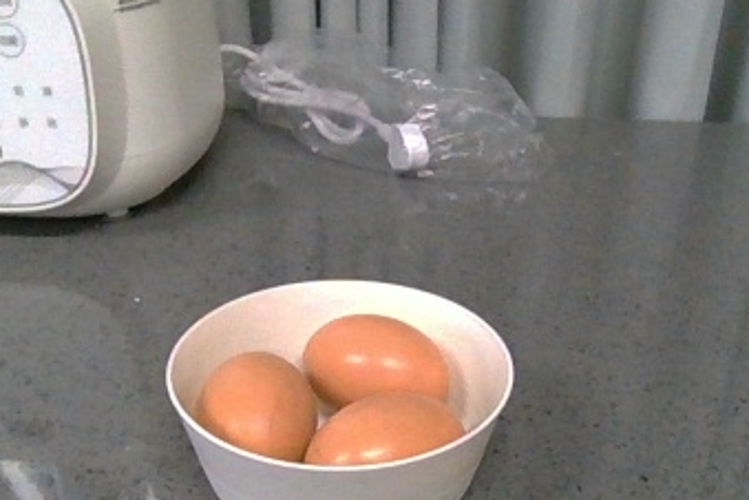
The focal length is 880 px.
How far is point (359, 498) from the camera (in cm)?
26.8
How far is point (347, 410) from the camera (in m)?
0.290
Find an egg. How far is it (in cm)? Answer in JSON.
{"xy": [255, 399], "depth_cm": 29.3}
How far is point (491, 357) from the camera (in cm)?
31.6
